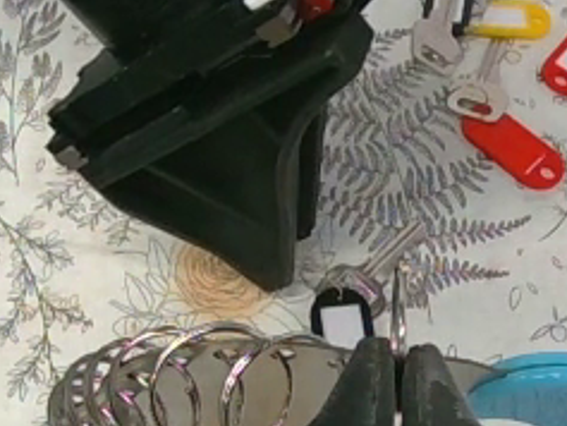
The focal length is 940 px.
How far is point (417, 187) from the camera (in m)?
0.372
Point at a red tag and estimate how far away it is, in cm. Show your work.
Position in the image: (505, 142)
Edge pixels: (481, 120), (559, 184)
Apparent span = sqrt((559 - 481)**2 + (184 - 120)**2) = 101 px
Physical span ~ 4.1 cm
Distance from the camera = focal length * physical span / apparent span = 940 * 4.1 / 101 = 38.2 cm
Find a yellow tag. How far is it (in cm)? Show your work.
Position in the image: (510, 17)
Edge pixels: (482, 16), (551, 20)
Apparent span = sqrt((551 - 482)**2 + (20 - 16)**2) = 69 px
Physical span ~ 3.2 cm
Distance from the camera = focal length * physical span / apparent span = 940 * 3.2 / 69 = 43.6 cm
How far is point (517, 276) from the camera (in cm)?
35.8
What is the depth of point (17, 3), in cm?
39.1
